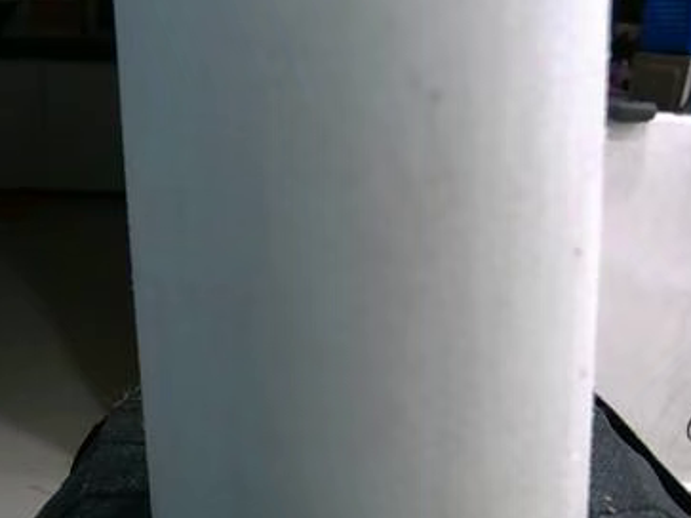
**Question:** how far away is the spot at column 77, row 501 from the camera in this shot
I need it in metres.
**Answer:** 0.066

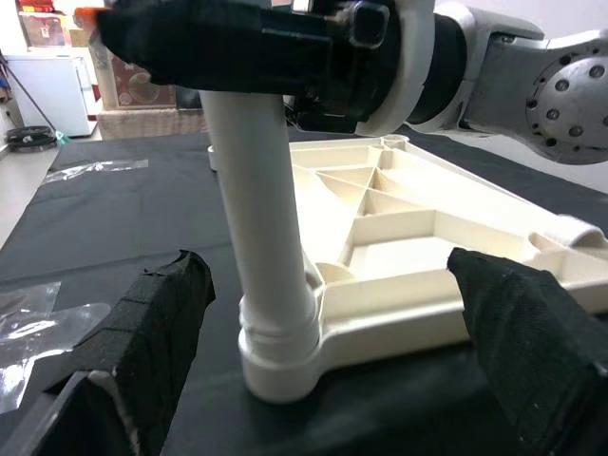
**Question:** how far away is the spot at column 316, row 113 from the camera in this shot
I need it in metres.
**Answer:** 0.178

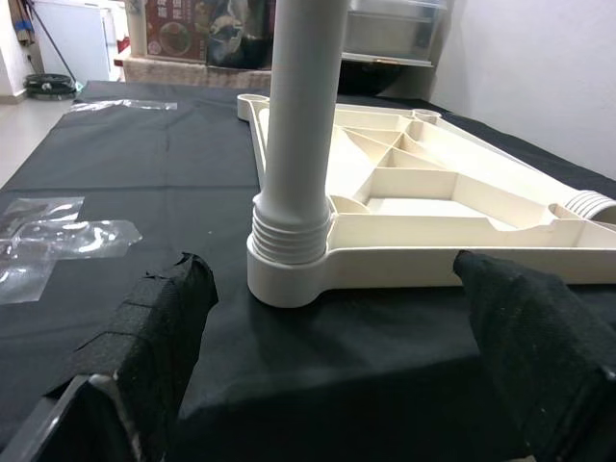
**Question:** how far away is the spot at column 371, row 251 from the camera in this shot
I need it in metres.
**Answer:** 0.289

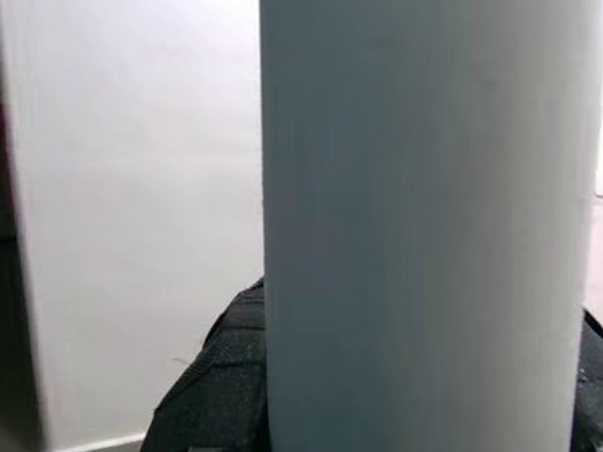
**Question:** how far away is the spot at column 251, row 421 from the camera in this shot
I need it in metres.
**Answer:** 0.061

